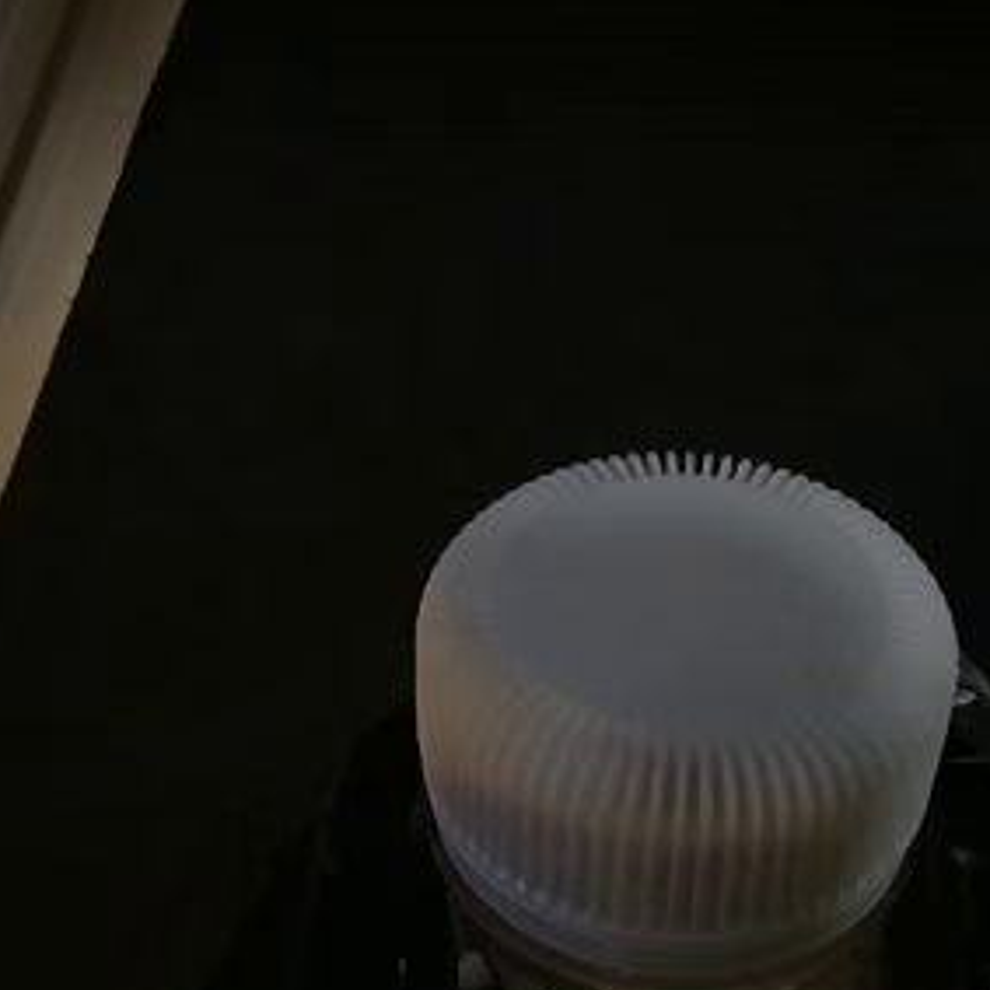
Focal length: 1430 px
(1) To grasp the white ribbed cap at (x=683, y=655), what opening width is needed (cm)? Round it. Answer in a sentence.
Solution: Measured across, the white ribbed cap at (x=683, y=655) comes to 3 cm.
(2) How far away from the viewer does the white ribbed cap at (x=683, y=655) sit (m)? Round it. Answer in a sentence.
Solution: From the viewpoint of this photo, the white ribbed cap at (x=683, y=655) is 0.07 m away.
